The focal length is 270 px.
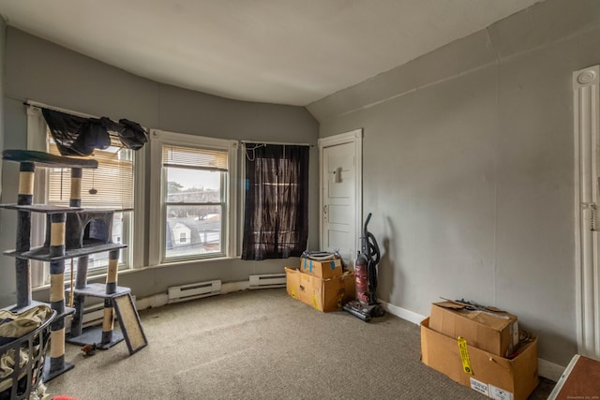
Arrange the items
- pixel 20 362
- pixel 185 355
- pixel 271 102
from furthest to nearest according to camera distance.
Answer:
pixel 271 102 → pixel 185 355 → pixel 20 362

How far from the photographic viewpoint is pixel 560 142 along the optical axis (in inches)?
77.2

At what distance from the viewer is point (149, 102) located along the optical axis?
123 inches

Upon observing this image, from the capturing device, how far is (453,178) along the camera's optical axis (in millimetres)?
2561

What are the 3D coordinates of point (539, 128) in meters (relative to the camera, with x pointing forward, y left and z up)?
(2.05, -1.79, 0.53)

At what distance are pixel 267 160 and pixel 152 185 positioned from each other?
1476 mm

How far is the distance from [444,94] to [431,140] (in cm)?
45

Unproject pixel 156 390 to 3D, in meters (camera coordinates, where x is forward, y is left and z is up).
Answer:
(1.83, 0.96, -1.27)

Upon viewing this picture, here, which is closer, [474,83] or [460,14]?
[460,14]

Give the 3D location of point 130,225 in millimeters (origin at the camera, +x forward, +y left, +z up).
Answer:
(3029, 1869, -280)

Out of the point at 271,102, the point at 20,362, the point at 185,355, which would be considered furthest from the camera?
the point at 271,102

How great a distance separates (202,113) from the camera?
11.6 ft

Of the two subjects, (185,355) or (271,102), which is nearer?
(185,355)

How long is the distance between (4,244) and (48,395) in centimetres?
141

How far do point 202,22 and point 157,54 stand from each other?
2.54 feet

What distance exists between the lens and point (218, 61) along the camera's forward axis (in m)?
2.72

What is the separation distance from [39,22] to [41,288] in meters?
2.19

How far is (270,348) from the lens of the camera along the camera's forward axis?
92.0 inches

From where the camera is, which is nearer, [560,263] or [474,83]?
[560,263]

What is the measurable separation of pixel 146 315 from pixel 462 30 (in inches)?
158

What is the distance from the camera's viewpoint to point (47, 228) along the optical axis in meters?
2.01

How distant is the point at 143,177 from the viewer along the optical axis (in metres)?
3.09

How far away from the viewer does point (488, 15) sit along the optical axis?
6.55 feet
